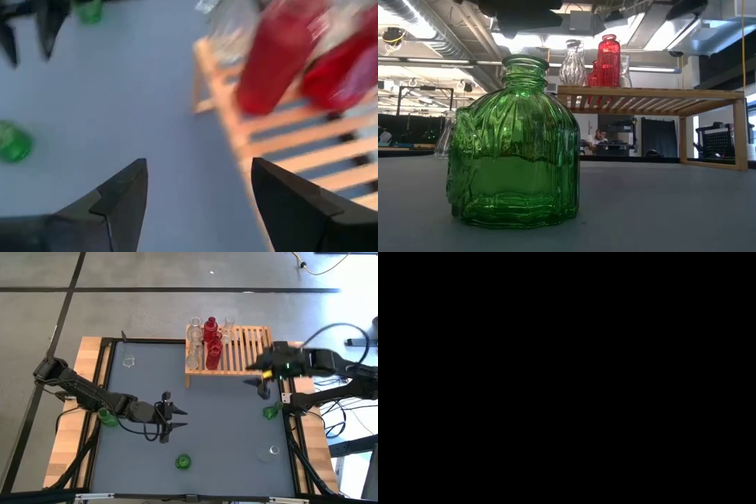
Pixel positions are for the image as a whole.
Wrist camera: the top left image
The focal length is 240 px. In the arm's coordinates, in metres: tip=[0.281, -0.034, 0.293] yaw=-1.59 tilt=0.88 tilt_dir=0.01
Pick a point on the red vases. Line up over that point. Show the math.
Red vases: at (275, 65)
Spot straight below the gripper: (190, 236)
Error right in the image ≈ 0.071 m
Error up in the image ≈ 0.108 m
Image right, in the arm's axes = (cos(yaw), sin(yaw)) = (cos(-1.59), sin(-1.59)) = (-0.019, -1.000)
Image up, in the arm's axes = (-sin(yaw), cos(yaw)) = (1.000, -0.019)
Move = error right × image right + error up × image up = 0.071 × (-0.019, -1.000) + 0.108 × (1.000, -0.019) = (0.107, -0.073) m
New position = tip + move = (0.281, -0.034) + (0.107, -0.073) = (0.388, -0.107) m
Length of the move = √(0.107² + (-0.073)²) = 0.130 m
Lined up before moving (within 0.02 m)? 0.130 ≥ 0.02, so no
